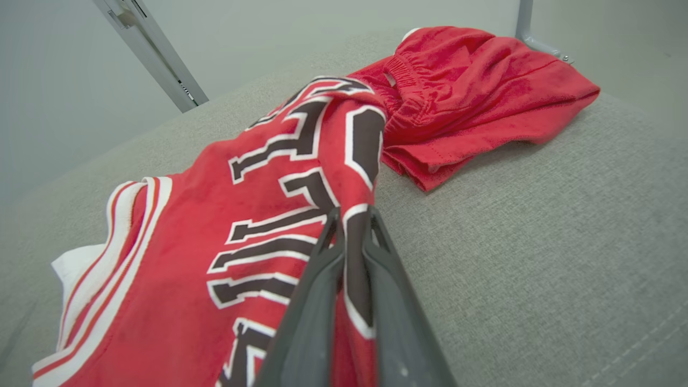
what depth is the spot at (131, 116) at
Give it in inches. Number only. 24.4
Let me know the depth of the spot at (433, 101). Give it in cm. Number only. 17.3
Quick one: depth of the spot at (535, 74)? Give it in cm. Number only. 18.3
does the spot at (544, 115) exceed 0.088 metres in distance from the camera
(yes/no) Yes
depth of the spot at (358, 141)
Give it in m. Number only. 0.102
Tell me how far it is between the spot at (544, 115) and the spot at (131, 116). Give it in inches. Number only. 31.2
